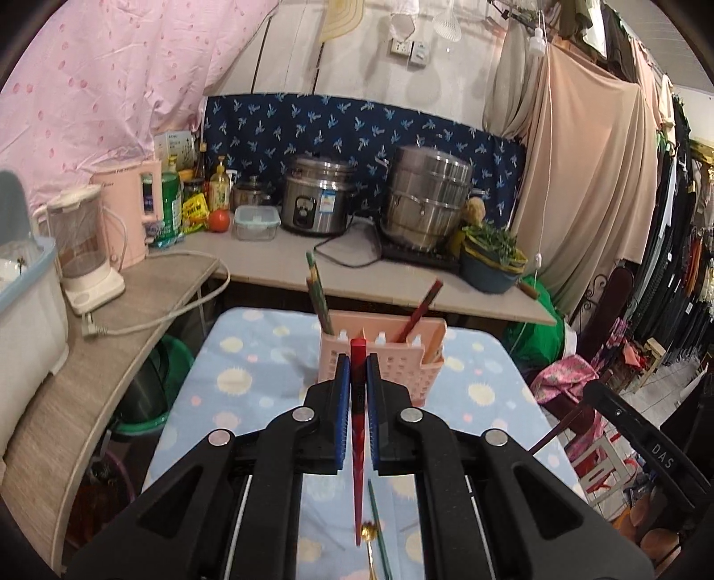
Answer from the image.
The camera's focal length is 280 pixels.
The surface at 588,259 has a depth from the camera of 999 mm.
The surface at 261,155 has a depth from the camera of 1030 mm.
The surface at 572,304 has a depth from the camera of 1106 mm.
The surface at 268,441 has a depth from the camera of 62 mm.
The surface at 237,88 has a depth from the camera of 915 mm.
